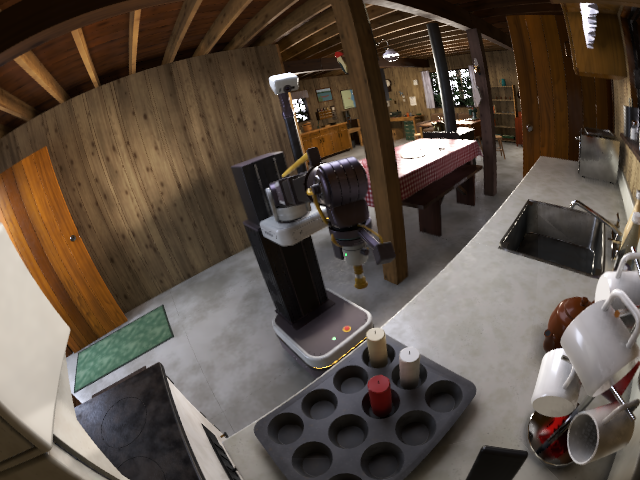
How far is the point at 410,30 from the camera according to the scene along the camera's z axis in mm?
3323

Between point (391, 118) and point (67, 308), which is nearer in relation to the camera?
point (67, 308)

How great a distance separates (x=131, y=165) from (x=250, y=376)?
237.7cm

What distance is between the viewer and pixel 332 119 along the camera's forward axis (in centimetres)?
818.1

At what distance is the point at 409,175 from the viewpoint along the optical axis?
2.238m

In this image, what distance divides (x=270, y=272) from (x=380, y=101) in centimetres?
125.1

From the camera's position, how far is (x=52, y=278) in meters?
1.834

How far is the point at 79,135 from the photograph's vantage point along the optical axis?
1929 millimetres

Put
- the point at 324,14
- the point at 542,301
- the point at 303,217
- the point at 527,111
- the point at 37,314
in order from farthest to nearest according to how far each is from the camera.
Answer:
the point at 324,14
the point at 527,111
the point at 303,217
the point at 542,301
the point at 37,314

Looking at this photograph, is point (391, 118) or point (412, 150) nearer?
point (412, 150)

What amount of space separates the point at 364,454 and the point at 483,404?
0.778 ft

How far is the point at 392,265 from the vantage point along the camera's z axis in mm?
2107

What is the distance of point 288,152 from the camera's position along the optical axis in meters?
3.487

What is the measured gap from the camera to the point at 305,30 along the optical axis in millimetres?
2852

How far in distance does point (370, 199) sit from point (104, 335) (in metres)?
3.120

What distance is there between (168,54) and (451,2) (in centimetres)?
312.3

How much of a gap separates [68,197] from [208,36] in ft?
7.308

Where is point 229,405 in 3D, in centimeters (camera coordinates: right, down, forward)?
(-55.9, 102.3, 144.7)

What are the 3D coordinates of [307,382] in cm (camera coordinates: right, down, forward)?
(-7.5, 86.0, 152.9)

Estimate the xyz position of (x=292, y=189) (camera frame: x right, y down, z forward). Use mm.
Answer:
(-73, -133, 724)

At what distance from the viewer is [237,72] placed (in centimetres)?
278.6

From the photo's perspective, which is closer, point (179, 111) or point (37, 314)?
point (37, 314)

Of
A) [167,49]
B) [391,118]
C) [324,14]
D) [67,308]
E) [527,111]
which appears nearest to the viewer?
[527,111]
